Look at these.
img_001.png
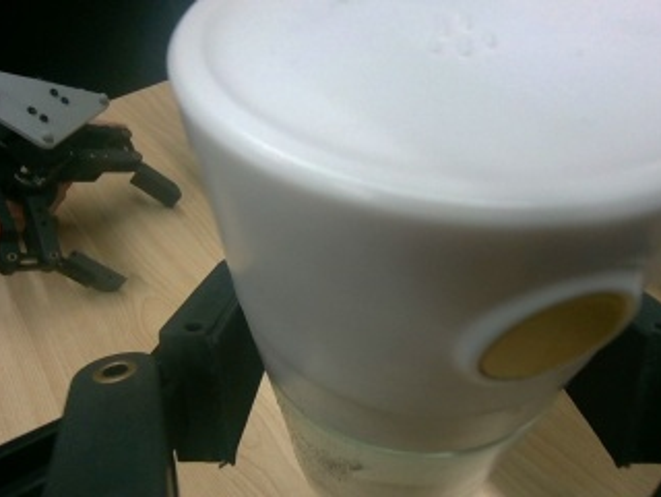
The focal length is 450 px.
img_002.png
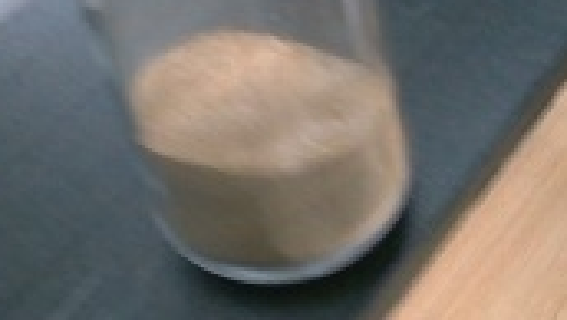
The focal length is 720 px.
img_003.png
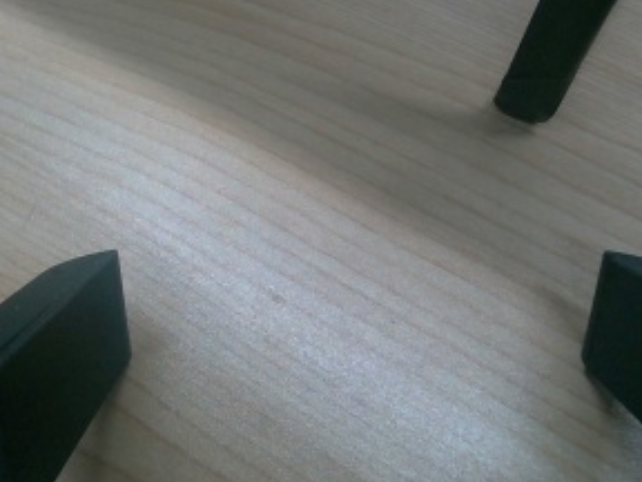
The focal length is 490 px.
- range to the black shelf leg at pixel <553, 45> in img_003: 0.105 m.
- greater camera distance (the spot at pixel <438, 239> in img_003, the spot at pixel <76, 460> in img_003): The spot at pixel <438, 239> in img_003.
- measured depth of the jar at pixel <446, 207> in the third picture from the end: 0.039 m.
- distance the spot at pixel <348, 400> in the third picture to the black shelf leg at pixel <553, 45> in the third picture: 0.086 m.
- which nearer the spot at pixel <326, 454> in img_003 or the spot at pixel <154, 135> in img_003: The spot at pixel <326, 454> in img_003.
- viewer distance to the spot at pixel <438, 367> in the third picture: 0.094 m.
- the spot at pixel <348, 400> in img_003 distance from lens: 0.091 m.
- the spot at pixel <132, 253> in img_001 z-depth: 0.361 m.
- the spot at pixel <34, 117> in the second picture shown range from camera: 0.244 m.
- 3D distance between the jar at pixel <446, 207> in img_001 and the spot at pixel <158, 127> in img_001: 0.495 m.
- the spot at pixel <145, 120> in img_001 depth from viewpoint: 0.490 m.
